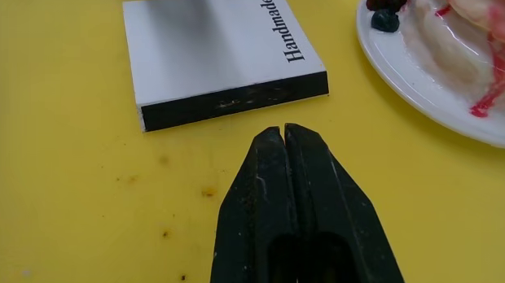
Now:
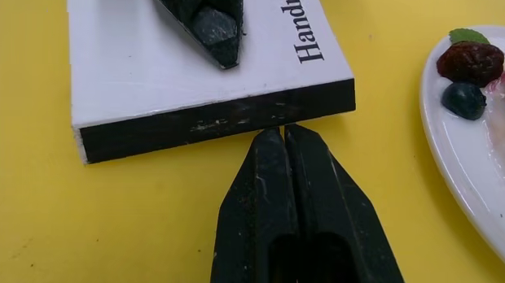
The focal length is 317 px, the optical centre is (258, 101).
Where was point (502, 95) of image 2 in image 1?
[408, 11]
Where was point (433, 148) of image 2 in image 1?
[368, 55]
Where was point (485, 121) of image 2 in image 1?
[400, 31]
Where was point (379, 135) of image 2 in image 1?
[332, 57]
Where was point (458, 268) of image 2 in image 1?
[396, 127]
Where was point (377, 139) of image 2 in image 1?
[331, 59]
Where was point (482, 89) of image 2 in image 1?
[396, 12]
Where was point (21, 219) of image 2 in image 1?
[112, 130]
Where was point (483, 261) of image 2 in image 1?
[413, 120]
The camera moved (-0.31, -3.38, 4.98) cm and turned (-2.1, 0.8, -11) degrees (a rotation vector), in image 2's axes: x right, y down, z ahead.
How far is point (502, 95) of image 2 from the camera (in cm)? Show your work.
In image 1: (408, 11)
Lens distortion: small
Without the rotation = (408, 11) rotated by (2.1, -0.8, 11) degrees = (420, 29)
Disparity in x = 420 − 502 = -82 px
Pixels from centre = 420 − 258 = 162 px
Depth = (focal length × move right − pixels from centre × move ahead) / disparity = (317 × (-0.31) − 162 × 4.98) / (-82) = (-98.27 − 806.76) / (-82) = -905.03 / (-82) = 11.0 cm
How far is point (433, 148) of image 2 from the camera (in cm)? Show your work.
In image 1: (368, 55)
Lens distortion: small
Without the rotation = (368, 55) rotated by (2.1, -0.8, 11) degrees = (371, 65)
Disparity in y = 65 − 148 = -83 px
Pixels from centre = 65 − 101 = -36 px
Depth = (focal length × move down − pixels from centre × move ahead) / disparity = (317 × (-3.38) − (-36) × 4.98) / (-83) = (-1071.46 − (-179.28)) / (-83) = -892.18 / (-83) = 10.7 cm
